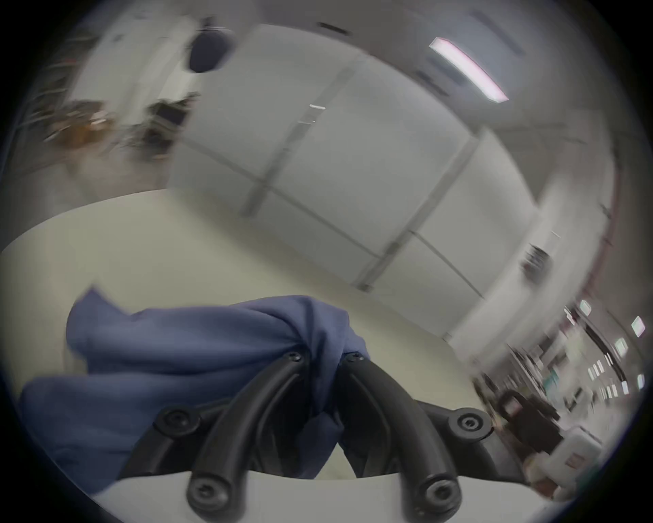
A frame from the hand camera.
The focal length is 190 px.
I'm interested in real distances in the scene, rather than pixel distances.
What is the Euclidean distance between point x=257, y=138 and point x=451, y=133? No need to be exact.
Somewhere around 134 centimetres.
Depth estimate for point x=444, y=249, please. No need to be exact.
Maybe 129 centimetres.
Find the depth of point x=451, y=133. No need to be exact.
I'd say 97 centimetres.
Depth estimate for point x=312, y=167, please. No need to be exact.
It's about 114 centimetres away.
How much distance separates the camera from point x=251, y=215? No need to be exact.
Looks like 127 centimetres.
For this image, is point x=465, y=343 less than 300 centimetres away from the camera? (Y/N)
Y
